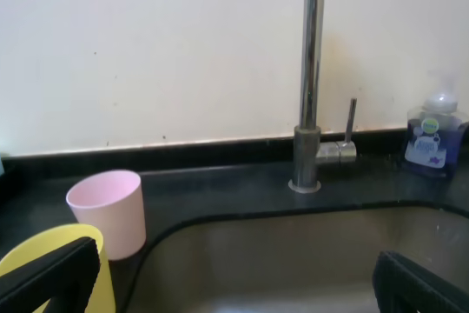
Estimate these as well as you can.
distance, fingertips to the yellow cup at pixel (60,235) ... 222 millimetres
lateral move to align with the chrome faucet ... Right: 107 millimetres
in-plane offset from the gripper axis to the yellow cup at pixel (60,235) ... Left: 159 millimetres; down: 102 millimetres
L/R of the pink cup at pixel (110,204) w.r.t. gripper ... Left
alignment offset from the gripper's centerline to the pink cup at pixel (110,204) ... Left: 130 millimetres; down: 100 millimetres
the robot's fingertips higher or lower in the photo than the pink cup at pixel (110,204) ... Lower
